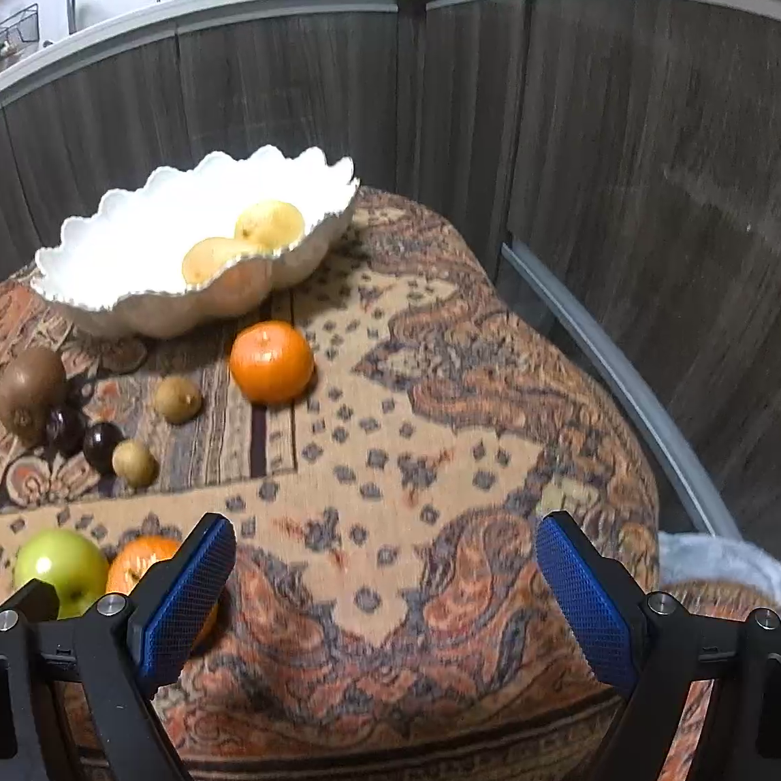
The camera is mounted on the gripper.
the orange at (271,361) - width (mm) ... 45
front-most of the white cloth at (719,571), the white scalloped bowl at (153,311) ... white cloth
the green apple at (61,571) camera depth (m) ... 0.118
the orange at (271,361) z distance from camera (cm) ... 20.8
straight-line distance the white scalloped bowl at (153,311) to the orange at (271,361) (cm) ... 8.1
